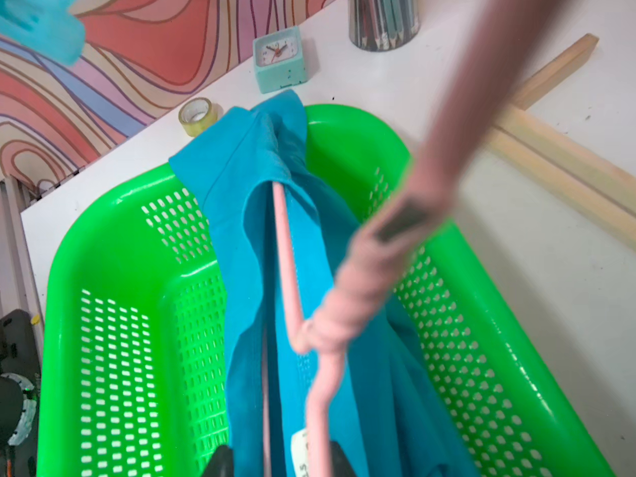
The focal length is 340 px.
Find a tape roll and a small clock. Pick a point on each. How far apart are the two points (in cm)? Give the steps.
Tape roll: at (198, 114), depth ≈ 42.3 cm
Small clock: at (278, 63), depth ≈ 40.0 cm
Gap in the image plane ≈ 11.0 cm
Depth gap = 42.3 − 40.0 = 2.3 cm
Total distance = √(gap in the image plane² + depth gap²) = √(11.0² + 2.3²) = 11.2 cm
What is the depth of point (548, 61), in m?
0.33
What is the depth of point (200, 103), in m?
0.42
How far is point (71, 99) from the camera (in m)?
0.44
